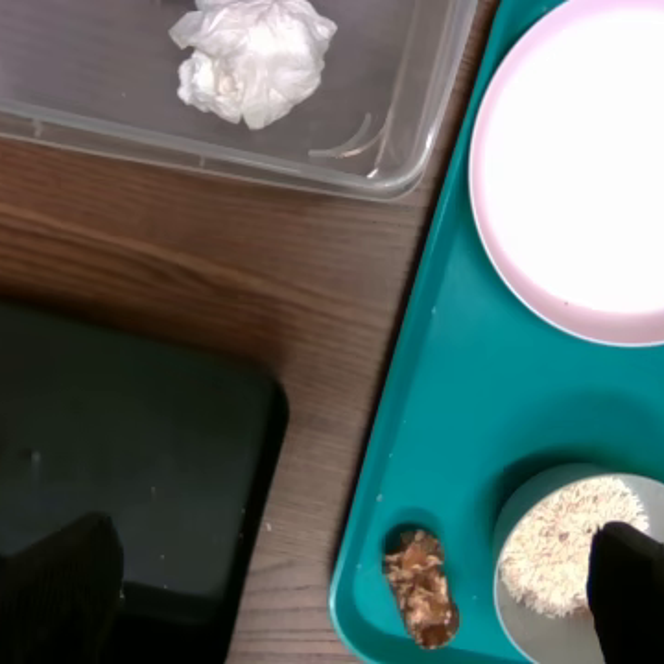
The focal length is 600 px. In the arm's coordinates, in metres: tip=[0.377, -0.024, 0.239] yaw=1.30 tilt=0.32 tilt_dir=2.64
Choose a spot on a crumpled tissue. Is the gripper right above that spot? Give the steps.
Crumpled tissue: at (249, 58)
Spot straight below the gripper: (322, 331)
Error right in the image ≈ -0.034 m
Error up in the image ≈ 0.133 m
Image right, in the arm's axes = (cos(yaw), sin(yaw)) = (cos(1.30), sin(1.30)) = (0.267, 0.964)
Image up, in the arm's axes = (-sin(yaw), cos(yaw)) = (-0.964, 0.267)
Move = error right × image right + error up × image up = -0.034 × (0.267, 0.964) + 0.133 × (-0.964, 0.267) = (-0.137, 0.003) m
New position = tip + move = (0.377, -0.024) + (-0.137, 0.003) = (0.240, -0.021) m
Length of the move = √((-0.137)² + 0.003²) = 0.137 m
Lined up (within 0.02 m)? 0.137 ≥ 0.02, so no
